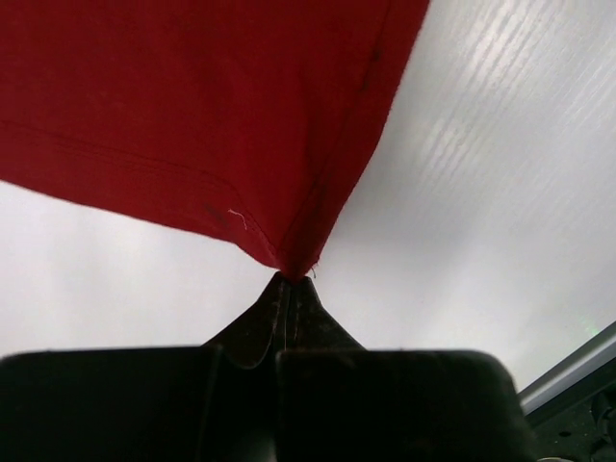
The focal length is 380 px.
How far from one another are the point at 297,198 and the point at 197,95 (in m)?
0.054

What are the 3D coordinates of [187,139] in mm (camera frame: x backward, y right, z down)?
(-152, -50, -40)

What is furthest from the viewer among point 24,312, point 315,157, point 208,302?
point 24,312

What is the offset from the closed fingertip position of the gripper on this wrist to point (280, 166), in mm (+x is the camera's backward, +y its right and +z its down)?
(1, -6, -44)

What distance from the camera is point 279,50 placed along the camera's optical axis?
0.124 m

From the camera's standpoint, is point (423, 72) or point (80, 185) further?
point (80, 185)

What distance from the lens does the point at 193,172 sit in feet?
0.532

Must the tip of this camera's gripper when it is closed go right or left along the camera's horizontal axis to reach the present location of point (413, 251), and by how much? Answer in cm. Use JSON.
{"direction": "right", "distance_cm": 5.0}

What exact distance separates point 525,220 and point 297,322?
0.103m

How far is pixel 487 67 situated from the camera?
4.47 inches

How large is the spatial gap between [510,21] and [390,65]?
1.37 inches

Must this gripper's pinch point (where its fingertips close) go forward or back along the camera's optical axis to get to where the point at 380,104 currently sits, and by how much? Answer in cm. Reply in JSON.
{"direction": "back", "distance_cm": 2.3}

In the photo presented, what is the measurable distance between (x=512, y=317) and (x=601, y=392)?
6.3cm

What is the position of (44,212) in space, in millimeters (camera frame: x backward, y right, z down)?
(-192, -137, -13)

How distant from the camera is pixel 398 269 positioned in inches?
6.71

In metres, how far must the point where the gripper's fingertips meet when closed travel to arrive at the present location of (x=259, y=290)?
0.054

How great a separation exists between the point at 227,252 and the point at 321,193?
6.1 cm

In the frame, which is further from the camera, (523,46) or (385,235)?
(385,235)

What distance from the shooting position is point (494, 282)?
0.165 meters

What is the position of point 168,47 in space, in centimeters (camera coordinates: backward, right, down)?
(-13.0, -4.9, -6.6)

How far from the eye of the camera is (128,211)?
0.181 meters

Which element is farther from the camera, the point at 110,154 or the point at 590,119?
the point at 110,154

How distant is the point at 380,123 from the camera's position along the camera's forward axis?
0.131 meters

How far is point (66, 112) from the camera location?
0.506ft

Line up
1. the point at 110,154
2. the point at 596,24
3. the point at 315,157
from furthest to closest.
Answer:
the point at 110,154
the point at 315,157
the point at 596,24

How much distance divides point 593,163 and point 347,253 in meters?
0.096

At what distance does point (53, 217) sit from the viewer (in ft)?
0.634
